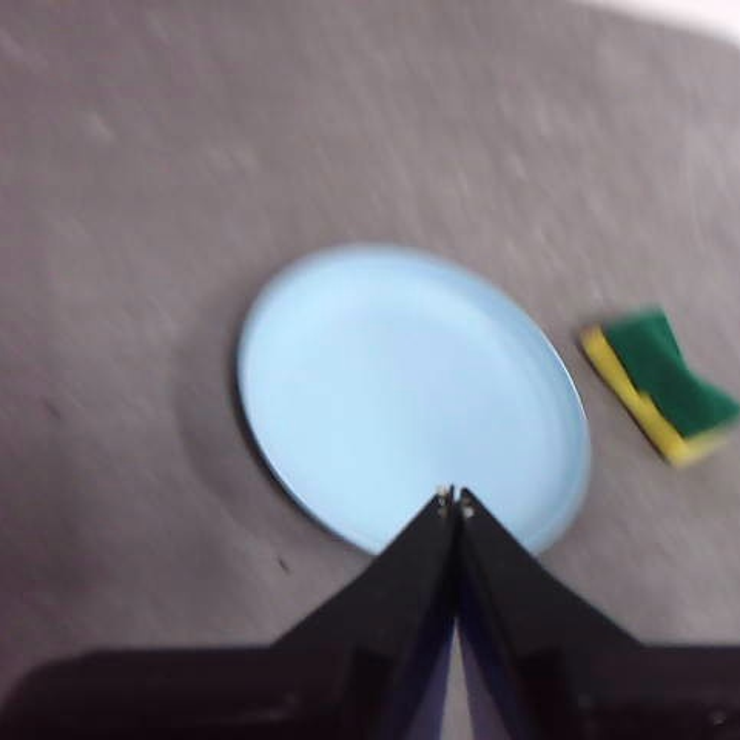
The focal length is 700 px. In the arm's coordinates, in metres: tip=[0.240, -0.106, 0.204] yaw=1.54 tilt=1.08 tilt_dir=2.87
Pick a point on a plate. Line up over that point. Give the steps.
Plate: pixel (412, 392)
Going straight down, the gripper lands at: (243, 730)
Offset right in the image: about 0.061 m
Offset up in the image: about 0.180 m
Image right, in the arm's axes = (cos(yaw), sin(yaw)) = (cos(1.54), sin(1.54)) = (0.031, 1.000)
Image up, in the arm's axes = (-sin(yaw), cos(yaw)) = (-1.000, 0.031)
Move = offset right * image right + offset up * image up = 0.061 * (0.031, 1.000) + 0.180 * (-1.000, 0.031) = (-0.178, 0.067) m
New position = tip + move = (0.240, -0.106) + (-0.178, 0.067) = (0.062, -0.039) m
Length of the move = sqrt((-0.178)^2 + 0.067^2) = 0.190 m
Lined up before the move (within 0.02 m)? 0.190 >= 0.02, so no
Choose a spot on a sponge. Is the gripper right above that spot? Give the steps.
Sponge: pixel (665, 386)
Going straight down, the gripper lands at: (243, 730)
Offset right in the image: about 0.224 m
Offset up in the image: about 0.214 m
Image right, in the arm's axes = (cos(yaw), sin(yaw)) = (cos(1.54), sin(1.54)) = (0.031, 1.000)
Image up, in the arm's axes = (-sin(yaw), cos(yaw)) = (-1.000, 0.031)
Move = offset right * image right + offset up * image up = 0.224 * (0.031, 1.000) + 0.214 * (-1.000, 0.031) = (-0.207, 0.231) m
New position = tip + move = (0.240, -0.106) + (-0.207, 0.231) = (0.033, 0.125) m
Length of the move = sqrt((-0.207)^2 + 0.231^2) = 0.310 m
Lined up (within 0.02 m)? 0.310 >= 0.02, so no
